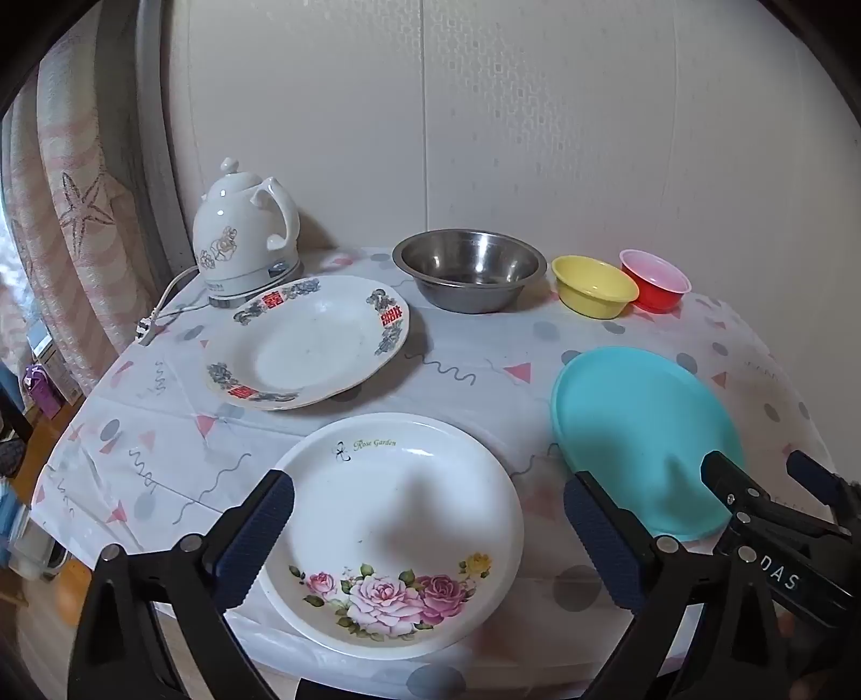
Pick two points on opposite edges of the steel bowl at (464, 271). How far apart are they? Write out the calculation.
Physical size ≈ 15.2 cm
Opposite edges: (396, 265), (542, 278)
Apparent size = √((542 − 396)² + (278 − 265)²) = 147 px
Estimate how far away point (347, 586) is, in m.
0.154
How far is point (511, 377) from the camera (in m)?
0.281
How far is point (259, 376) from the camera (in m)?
0.282
